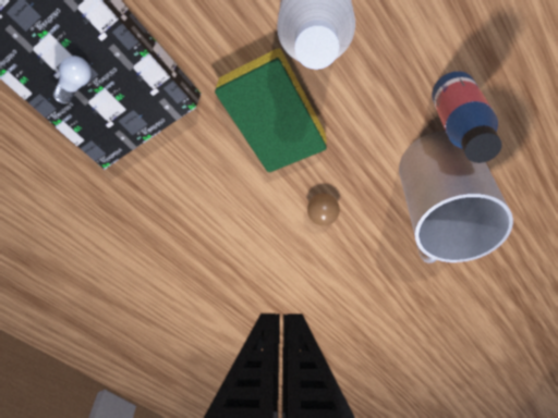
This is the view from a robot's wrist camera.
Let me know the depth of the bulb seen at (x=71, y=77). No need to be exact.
approximately 422 millimetres
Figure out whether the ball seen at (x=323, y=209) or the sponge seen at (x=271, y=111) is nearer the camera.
the sponge
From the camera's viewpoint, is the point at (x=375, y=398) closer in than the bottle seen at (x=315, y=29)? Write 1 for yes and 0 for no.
0
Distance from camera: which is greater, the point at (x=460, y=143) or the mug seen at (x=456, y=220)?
the mug seen at (x=456, y=220)
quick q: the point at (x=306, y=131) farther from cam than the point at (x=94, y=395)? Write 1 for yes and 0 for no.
0
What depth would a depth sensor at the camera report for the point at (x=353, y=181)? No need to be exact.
approximately 555 millimetres
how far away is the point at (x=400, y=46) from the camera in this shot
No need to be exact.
approximately 446 millimetres
